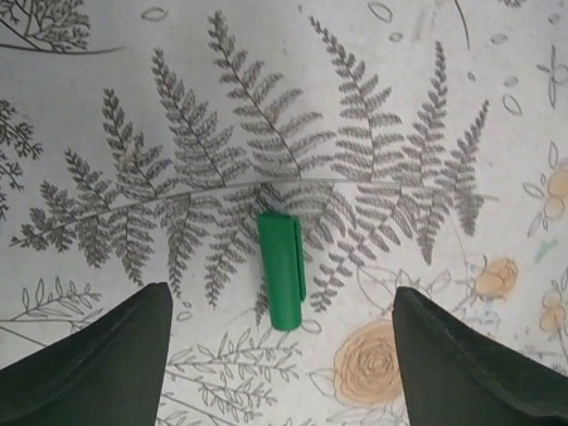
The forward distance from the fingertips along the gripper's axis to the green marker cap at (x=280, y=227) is 2.8 centimeters.
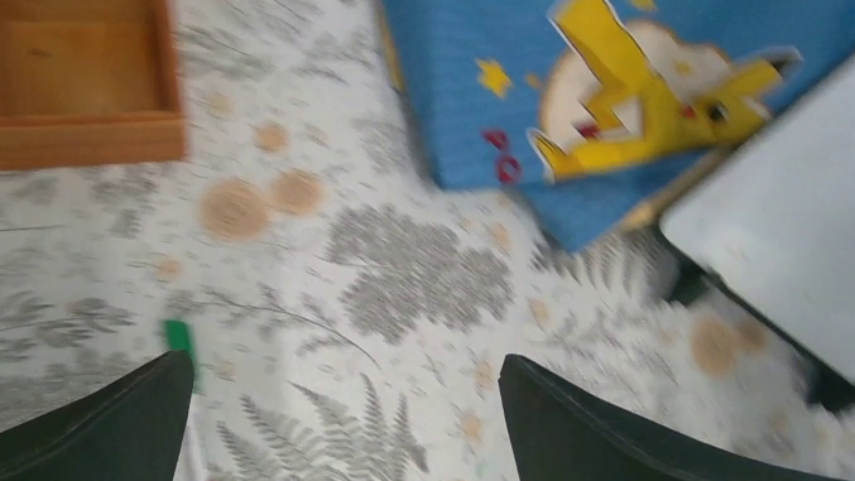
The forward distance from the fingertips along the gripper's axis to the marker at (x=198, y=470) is 3.4 centimeters.
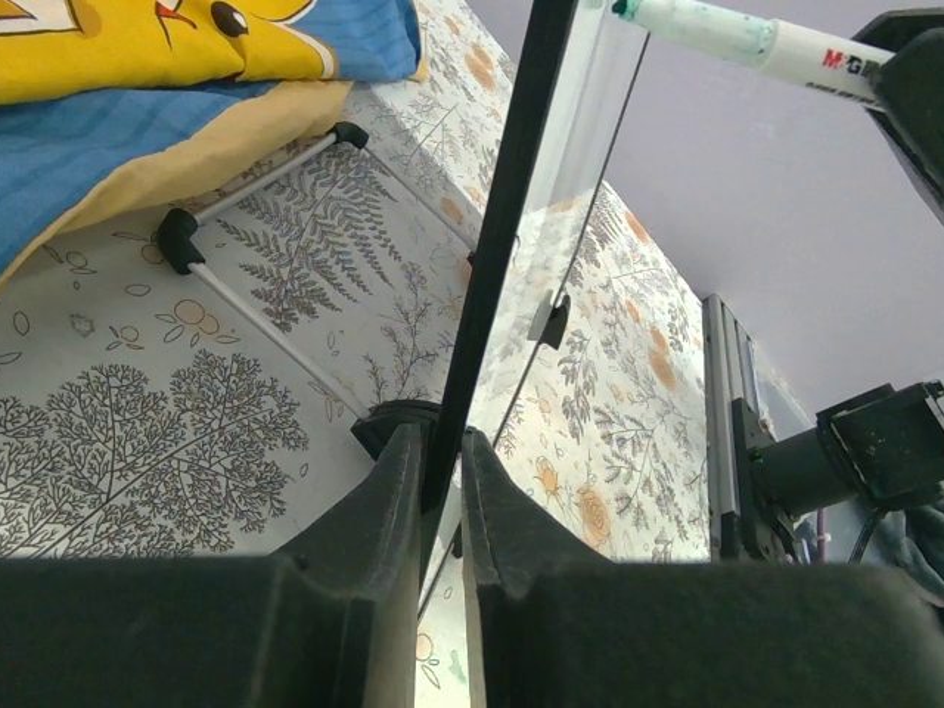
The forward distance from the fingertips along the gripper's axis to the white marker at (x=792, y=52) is 4.4 centimeters.
